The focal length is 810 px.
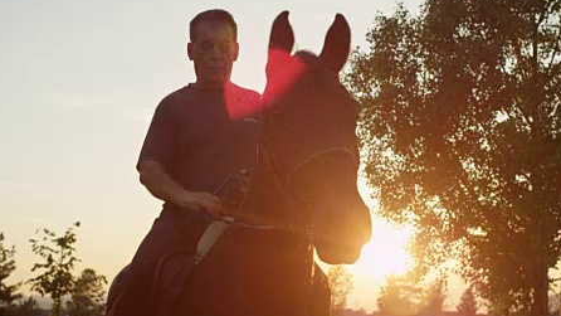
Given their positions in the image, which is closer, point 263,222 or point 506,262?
point 263,222

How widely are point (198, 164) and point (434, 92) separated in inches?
953

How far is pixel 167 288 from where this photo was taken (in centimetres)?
393

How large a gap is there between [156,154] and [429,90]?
2459 centimetres

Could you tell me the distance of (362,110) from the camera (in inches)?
1132

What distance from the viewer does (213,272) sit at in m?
3.71

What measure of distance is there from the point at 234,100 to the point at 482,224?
25.5m

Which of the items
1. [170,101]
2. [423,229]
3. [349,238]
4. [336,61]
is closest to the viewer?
[349,238]

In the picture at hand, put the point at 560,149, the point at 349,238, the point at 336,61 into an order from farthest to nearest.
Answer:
the point at 560,149
the point at 336,61
the point at 349,238

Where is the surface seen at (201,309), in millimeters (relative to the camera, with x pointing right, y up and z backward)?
(-359, -691, -3722)

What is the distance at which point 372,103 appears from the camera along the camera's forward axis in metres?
28.9

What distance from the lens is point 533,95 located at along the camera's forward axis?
1044 inches

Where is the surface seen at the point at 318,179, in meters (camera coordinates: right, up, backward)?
(0.15, -0.09, -3.23)

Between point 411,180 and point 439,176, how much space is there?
101cm

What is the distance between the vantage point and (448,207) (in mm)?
28996

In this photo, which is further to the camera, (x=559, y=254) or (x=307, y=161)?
(x=559, y=254)

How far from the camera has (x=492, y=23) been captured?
91.0ft

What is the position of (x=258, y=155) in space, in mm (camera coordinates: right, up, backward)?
(-96, 11, -3539)

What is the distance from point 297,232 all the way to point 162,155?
4.10 ft

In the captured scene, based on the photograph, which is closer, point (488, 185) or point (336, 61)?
point (336, 61)

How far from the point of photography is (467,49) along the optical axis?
2680 centimetres

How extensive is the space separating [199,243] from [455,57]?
79.5ft

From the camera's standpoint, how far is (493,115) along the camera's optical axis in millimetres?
27806
